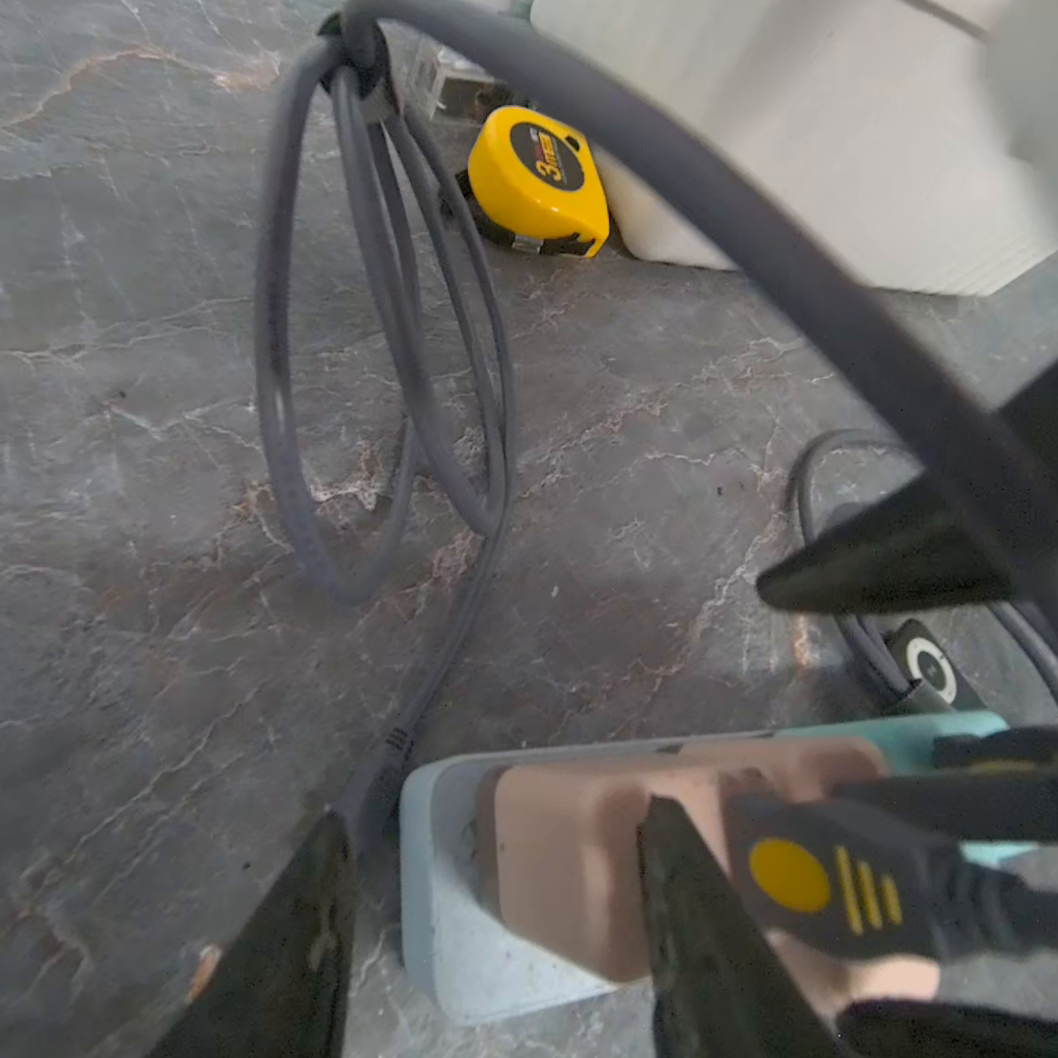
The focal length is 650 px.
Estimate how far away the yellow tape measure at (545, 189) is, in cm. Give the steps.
True span ≈ 5.9 cm
Edges: (470, 156), (608, 217)
Span in the image = √((608 - 470)² + (217 - 156)²) = 151 px
Depth = focal length × true span / span in the image = 650 × 5.9 / 151 = 25.4 cm
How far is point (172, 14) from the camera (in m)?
0.24
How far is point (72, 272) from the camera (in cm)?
18.1
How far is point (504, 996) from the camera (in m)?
0.12
